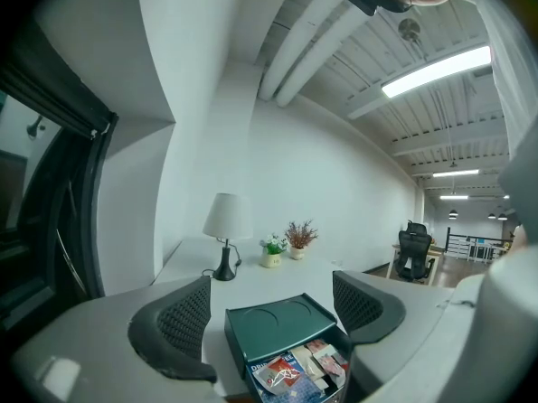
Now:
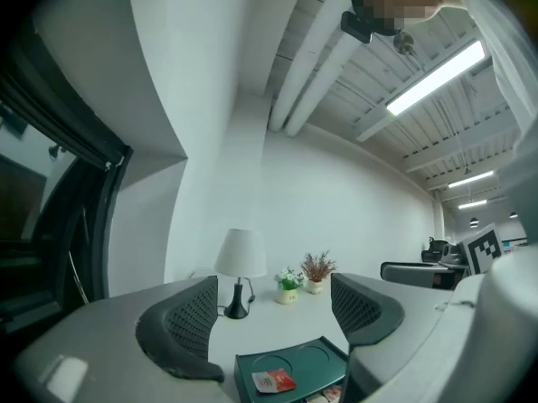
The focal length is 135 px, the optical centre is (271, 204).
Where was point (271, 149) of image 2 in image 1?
[260, 118]
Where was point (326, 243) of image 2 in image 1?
[309, 213]
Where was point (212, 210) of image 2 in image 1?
[199, 178]
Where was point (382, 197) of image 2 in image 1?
[367, 176]
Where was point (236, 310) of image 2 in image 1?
[224, 272]
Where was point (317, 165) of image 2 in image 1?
[306, 139]
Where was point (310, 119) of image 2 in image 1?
[302, 91]
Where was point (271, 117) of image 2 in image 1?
[262, 85]
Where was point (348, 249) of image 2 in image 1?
[330, 222]
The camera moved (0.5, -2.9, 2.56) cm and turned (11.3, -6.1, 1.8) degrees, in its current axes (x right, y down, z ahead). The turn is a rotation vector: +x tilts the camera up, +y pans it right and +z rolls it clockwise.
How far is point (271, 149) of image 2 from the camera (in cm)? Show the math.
Match in image 1: (260, 118)
Lens distortion: too large to triangulate
Estimated depth ≈ 153.3 cm
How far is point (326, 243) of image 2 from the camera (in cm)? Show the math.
Match in image 1: (309, 213)
Lens distortion: small
Corrected for the turn = (309, 213) rotated by (-11.3, 6.1, -1.8) degrees = (327, 240)
Parallax in y = 240 − 243 = -3 px, too small to triangulate
Estimated depth ≈ 151.6 cm
